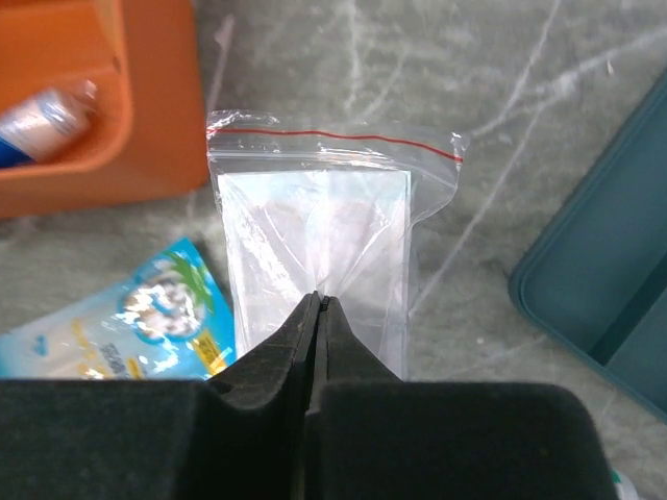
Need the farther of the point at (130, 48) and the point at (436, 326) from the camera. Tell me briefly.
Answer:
The point at (436, 326) is further away.
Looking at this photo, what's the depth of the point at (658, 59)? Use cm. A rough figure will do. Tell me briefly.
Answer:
Estimated at 30 cm.
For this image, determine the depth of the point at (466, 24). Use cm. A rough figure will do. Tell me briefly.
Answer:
About 30 cm from the camera.
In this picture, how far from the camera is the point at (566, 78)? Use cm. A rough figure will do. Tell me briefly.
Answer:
Around 30 cm.
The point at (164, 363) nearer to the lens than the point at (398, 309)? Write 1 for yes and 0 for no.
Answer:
0
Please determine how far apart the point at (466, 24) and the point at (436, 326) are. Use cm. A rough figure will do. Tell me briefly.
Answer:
Somewhere around 21 cm.
